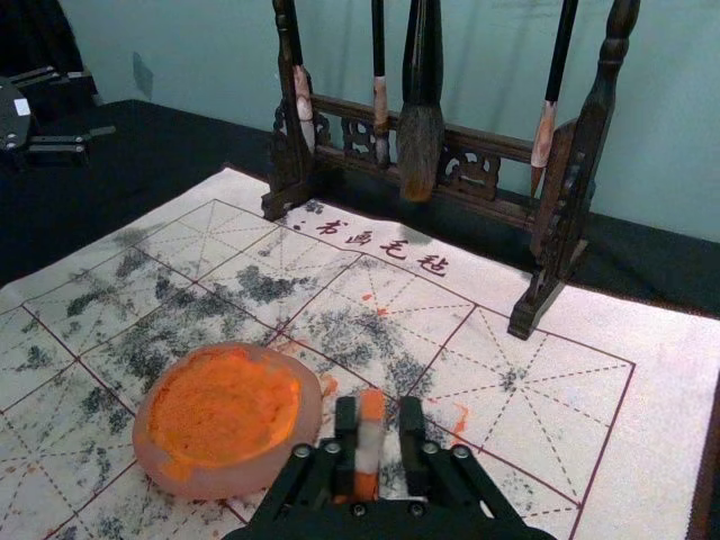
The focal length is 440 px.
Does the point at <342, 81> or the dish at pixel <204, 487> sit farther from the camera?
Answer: the point at <342, 81>
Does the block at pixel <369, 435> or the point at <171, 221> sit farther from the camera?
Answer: the point at <171, 221>
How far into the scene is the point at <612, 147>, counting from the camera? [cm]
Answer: about 35.0 centimeters
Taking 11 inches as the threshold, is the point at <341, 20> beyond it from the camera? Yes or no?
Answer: yes
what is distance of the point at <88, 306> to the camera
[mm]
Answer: about 346 millimeters
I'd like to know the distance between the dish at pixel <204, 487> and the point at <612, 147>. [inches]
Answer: about 14.5 inches
